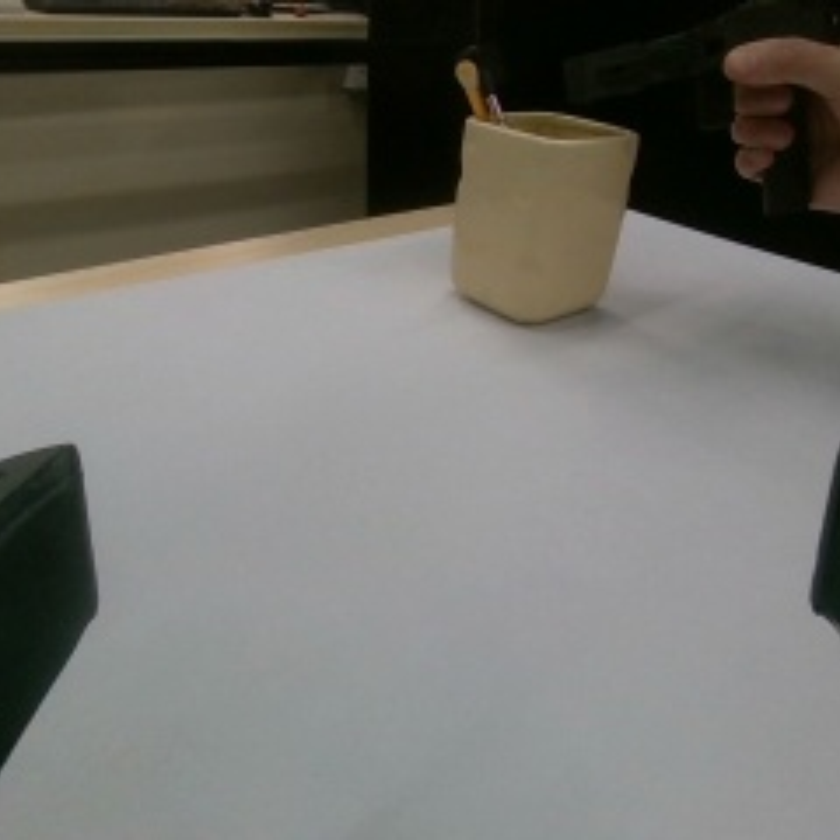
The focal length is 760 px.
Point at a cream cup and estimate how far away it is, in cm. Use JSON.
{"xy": [540, 218], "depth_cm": 42.7}
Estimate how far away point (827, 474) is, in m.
0.34
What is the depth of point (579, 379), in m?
0.41
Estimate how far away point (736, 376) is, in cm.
42.7
